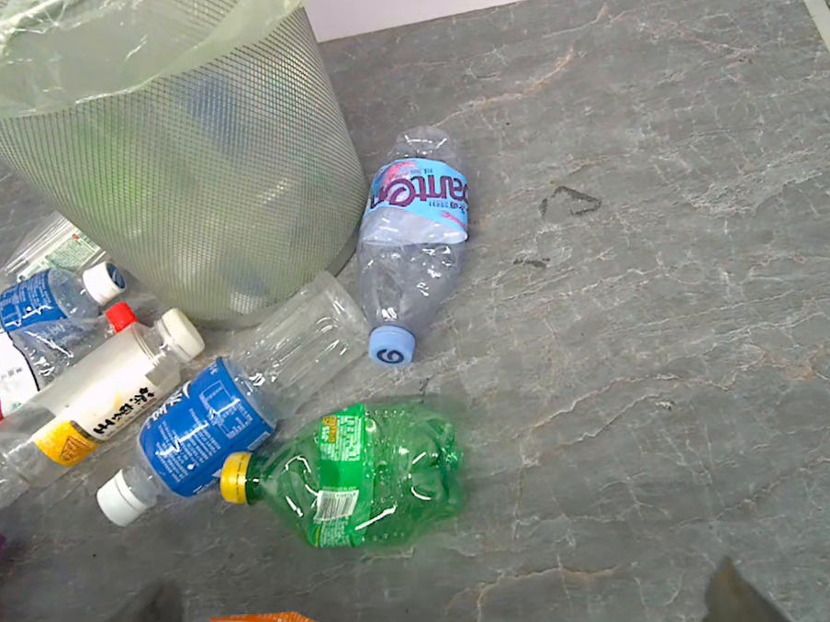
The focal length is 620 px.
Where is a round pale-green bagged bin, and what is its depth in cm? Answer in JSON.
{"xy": [76, 12], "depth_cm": 28.9}
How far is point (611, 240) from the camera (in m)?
0.484
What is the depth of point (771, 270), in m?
0.437
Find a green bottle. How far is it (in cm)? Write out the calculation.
Pixel: (364, 478)
Endpoints: (220, 484), (461, 467)
Size in pixels = √((461 - 220)² + (484 - 467)²) = 242 px
Real size ≈ 15.4 cm
Distance from the camera = focal length · real size / size in pixels = 620 · 15.4 / 242 = 39.5 cm
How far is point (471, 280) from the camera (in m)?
0.495
